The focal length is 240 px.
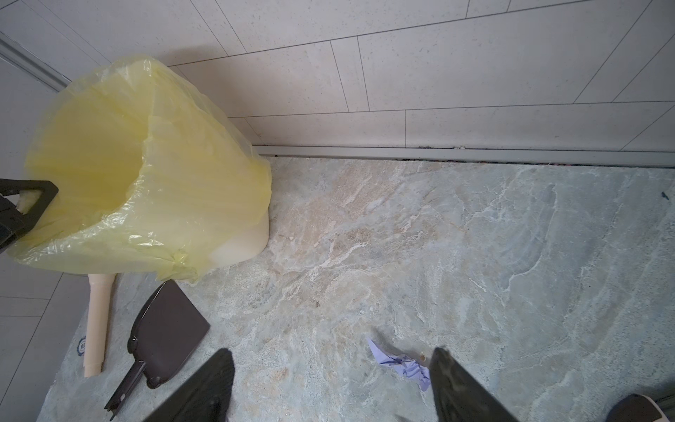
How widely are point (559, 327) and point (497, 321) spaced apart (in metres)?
0.068

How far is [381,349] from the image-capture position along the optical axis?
352 mm

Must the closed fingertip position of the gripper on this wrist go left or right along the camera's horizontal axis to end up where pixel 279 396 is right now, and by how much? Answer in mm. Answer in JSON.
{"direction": "left", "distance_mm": 73}

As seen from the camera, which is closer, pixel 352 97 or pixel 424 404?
pixel 424 404

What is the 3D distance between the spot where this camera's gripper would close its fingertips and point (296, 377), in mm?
345

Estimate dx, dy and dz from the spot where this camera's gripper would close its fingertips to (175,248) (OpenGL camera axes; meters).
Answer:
(-0.195, 0.026, -0.217)

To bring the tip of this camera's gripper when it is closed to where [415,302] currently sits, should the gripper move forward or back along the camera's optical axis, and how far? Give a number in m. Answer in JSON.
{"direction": "forward", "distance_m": 0.272}

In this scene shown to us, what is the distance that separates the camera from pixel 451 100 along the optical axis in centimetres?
35.5

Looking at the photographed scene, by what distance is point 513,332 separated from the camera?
318 mm

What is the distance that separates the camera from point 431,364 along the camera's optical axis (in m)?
0.096

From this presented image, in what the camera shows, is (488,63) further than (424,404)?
No

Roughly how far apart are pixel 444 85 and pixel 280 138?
34.5cm

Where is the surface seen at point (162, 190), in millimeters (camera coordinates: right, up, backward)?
(-177, 39, -258)

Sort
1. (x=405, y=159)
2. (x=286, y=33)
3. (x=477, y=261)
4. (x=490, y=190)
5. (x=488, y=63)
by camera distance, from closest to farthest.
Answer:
1. (x=488, y=63)
2. (x=286, y=33)
3. (x=477, y=261)
4. (x=490, y=190)
5. (x=405, y=159)

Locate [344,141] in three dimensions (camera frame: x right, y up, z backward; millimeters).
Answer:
(39, 172, -503)

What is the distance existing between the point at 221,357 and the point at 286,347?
35.0 cm

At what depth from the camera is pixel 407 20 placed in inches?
10.78

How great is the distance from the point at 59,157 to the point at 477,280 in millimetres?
634

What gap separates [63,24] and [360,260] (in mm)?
617

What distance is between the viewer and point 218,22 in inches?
12.92

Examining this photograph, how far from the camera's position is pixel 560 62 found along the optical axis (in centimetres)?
27.7

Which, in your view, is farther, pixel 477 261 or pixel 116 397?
pixel 116 397

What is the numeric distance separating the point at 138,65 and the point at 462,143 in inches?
19.91

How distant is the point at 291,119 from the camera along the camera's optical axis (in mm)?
481

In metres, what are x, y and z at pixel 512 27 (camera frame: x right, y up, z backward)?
(0.204, 0.204, -0.258)

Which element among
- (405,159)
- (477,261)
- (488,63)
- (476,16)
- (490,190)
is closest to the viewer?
(476,16)

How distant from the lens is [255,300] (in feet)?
1.483
